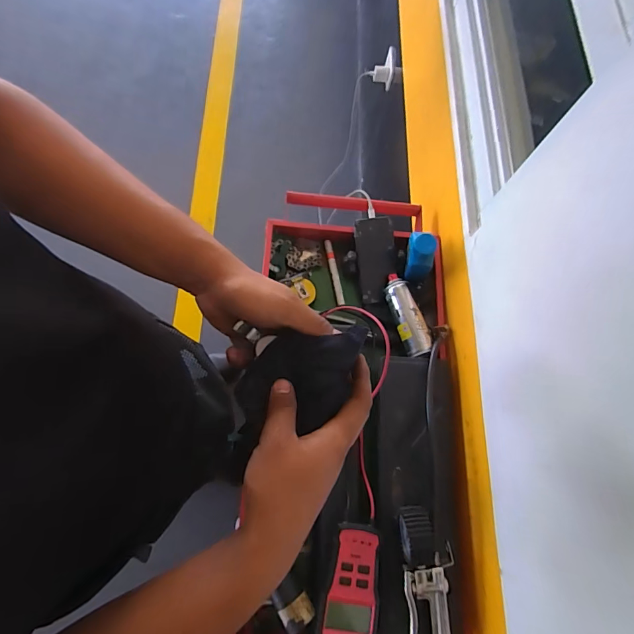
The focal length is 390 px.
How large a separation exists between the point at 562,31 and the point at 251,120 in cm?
121.2

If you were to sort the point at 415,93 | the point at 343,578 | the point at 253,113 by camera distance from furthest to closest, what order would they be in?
1. the point at 253,113
2. the point at 415,93
3. the point at 343,578

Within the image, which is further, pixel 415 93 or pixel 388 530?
pixel 415 93

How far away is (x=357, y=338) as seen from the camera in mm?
332

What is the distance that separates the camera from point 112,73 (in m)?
1.909

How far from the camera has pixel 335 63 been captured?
182.8 centimetres

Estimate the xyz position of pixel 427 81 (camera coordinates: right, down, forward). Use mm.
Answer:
(367, -784, 1304)

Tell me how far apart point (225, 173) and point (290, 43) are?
691 mm

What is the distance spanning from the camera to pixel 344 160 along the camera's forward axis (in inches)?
66.84

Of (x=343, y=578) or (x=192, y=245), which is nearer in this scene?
(x=192, y=245)

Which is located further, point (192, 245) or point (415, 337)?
point (415, 337)

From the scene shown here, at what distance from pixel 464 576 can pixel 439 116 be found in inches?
51.00

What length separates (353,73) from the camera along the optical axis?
1.729 m

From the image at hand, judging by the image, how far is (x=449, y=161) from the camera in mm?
1329

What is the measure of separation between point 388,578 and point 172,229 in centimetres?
55.0

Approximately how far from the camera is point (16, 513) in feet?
1.128

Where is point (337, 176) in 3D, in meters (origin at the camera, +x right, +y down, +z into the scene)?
(0.091, -0.613, 1.706)

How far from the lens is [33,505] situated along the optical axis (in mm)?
352

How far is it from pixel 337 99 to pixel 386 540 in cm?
174.9

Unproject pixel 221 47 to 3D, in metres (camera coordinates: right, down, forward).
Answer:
(-0.446, -1.253, 1.823)

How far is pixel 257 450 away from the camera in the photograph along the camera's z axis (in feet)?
0.997

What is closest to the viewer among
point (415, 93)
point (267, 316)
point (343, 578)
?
point (267, 316)

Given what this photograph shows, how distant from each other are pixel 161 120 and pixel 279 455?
77.98 inches
